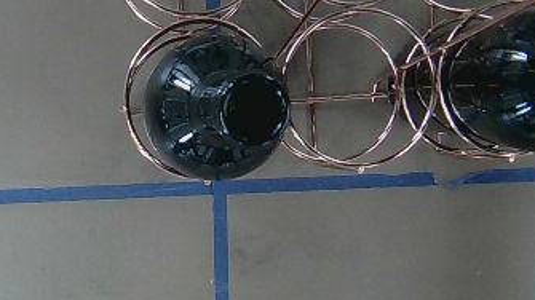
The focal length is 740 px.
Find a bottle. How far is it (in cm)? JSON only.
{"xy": [216, 101], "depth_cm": 27.0}
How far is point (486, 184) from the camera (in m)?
0.528
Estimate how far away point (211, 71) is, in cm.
34.8
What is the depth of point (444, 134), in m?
0.482
